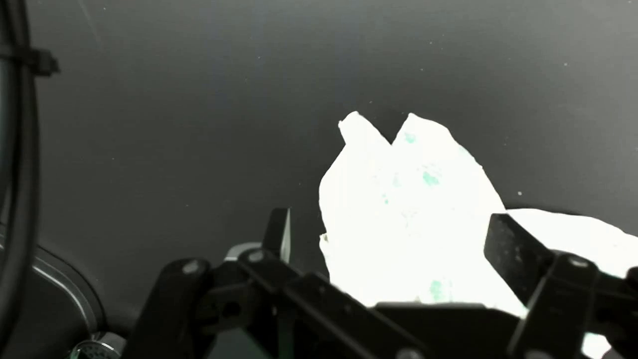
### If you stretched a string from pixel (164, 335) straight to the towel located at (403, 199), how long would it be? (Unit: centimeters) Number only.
21.9

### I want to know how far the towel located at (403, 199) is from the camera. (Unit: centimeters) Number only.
27.7

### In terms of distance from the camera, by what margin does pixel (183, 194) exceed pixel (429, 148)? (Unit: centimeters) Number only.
7.3

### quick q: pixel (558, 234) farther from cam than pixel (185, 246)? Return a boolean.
False

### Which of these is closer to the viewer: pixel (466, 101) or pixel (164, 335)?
pixel (164, 335)

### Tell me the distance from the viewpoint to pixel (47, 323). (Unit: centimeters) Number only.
37.4

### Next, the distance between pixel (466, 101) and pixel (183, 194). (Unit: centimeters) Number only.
25.0

